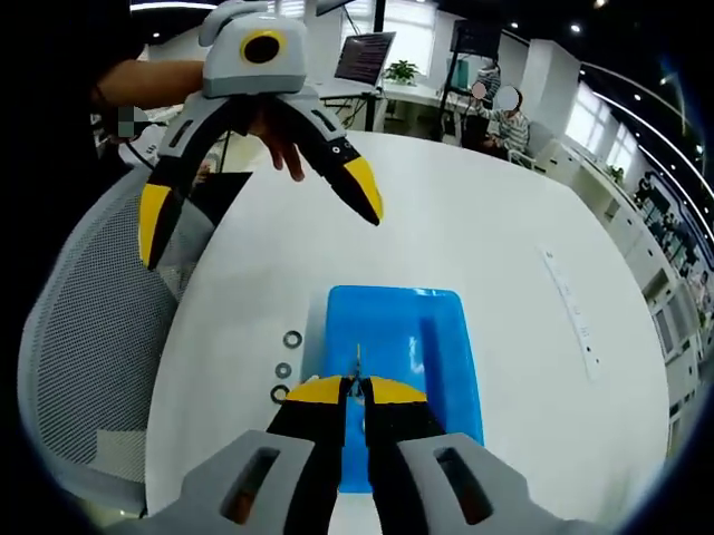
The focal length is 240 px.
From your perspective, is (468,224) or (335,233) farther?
(468,224)

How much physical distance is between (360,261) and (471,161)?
537 millimetres

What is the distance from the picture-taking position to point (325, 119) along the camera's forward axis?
15.1 centimetres

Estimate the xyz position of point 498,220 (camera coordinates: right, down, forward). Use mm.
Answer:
(273, -103, 397)

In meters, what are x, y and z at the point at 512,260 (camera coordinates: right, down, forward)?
(0.253, -0.020, 0.330)

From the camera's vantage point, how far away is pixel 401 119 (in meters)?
2.660

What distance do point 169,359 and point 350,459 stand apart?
0.707 feet

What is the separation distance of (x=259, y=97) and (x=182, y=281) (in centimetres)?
26.0

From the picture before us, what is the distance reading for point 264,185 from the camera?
1.309ft

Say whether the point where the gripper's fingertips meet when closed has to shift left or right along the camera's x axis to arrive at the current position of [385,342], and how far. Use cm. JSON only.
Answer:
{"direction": "right", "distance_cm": 2.3}

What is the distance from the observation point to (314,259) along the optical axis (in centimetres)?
29.5

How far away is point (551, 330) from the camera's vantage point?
249 mm

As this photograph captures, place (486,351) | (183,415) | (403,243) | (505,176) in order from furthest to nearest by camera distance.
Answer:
1. (505,176)
2. (403,243)
3. (486,351)
4. (183,415)

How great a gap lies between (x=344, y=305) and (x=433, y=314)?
0.304 ft

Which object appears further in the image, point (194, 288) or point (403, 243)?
point (403, 243)

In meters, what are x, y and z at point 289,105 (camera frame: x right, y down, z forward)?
(-0.052, -0.125, 0.139)

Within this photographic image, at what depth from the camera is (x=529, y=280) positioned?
0.306 metres

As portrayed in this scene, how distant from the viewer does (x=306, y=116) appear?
5.64 inches

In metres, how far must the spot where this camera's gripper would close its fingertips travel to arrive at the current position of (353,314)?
0.106

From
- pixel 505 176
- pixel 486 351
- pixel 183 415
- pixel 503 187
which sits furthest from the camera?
pixel 505 176

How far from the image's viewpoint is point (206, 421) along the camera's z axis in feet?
0.511

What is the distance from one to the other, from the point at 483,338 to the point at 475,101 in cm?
211.6

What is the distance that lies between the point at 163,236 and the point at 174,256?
200mm

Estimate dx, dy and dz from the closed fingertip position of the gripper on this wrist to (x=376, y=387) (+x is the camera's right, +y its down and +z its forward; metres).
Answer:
(0.004, -0.012, -0.032)

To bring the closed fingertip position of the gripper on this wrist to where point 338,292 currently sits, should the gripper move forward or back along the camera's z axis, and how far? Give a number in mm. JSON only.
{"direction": "forward", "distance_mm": 79}

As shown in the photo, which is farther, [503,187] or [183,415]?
[503,187]

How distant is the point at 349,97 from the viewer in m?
0.597
